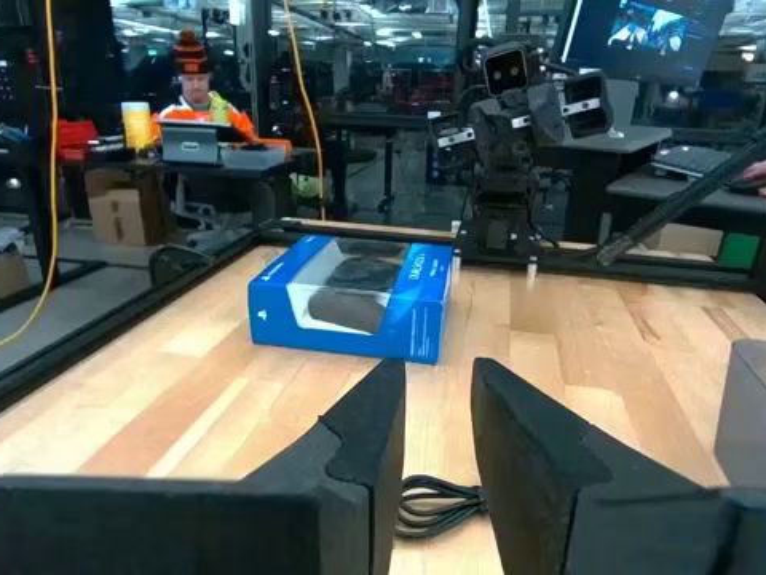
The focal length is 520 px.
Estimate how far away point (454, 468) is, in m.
0.359
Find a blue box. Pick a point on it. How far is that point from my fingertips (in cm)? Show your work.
Where the fingertips would meet: at (438, 383), depth ≈ 11.0 cm
Blue box: at (348, 294), depth ≈ 48.4 cm
Ahead = object depth − fingertip depth = 48.4 − 11.0 = 37.4 cm
Right of the fingertips ≈ -4.9 cm
Down from the fingertips ≈ -1.7 cm
Straight-line distance = √(ahead² + right² + down²) = √(37.4² + (-4.9)² + (-1.7)²) = 37.8 cm
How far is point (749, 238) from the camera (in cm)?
97.6
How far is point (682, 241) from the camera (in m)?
1.034
